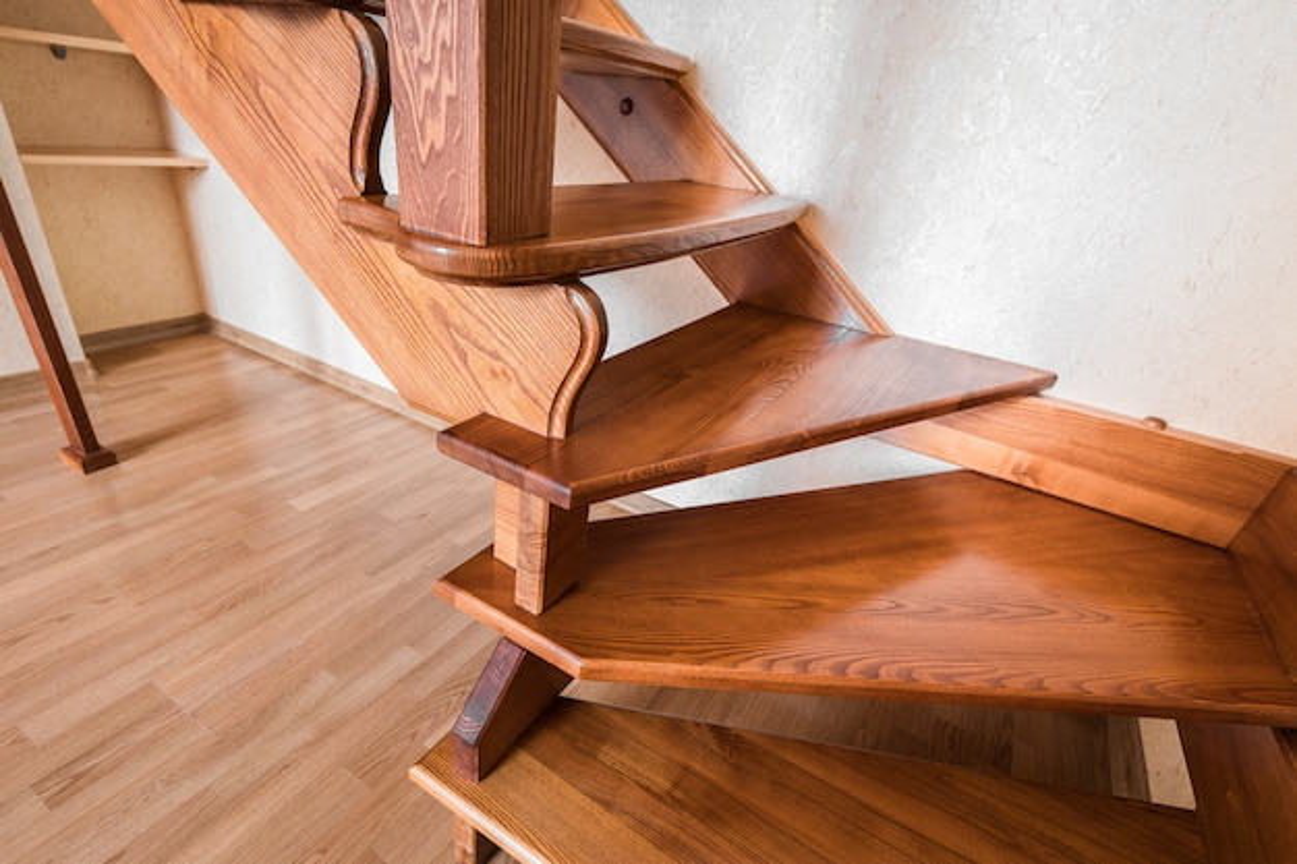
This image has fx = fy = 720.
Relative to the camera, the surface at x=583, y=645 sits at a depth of 75.9 cm.
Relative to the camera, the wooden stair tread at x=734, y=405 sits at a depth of 87.6 cm.
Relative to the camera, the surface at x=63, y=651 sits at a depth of 135.8 cm.
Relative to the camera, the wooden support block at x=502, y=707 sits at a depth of 93.3 cm.
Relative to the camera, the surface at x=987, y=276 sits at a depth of 114.8 cm.
